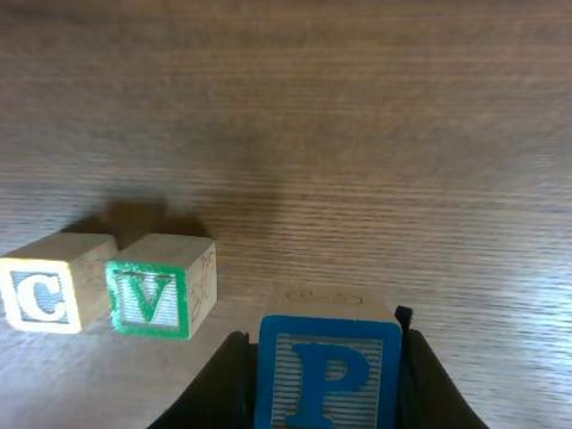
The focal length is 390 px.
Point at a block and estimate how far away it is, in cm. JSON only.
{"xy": [50, 273], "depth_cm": 14.0}
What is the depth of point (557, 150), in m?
0.135
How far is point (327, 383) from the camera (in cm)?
8.0
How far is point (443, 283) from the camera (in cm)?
15.4
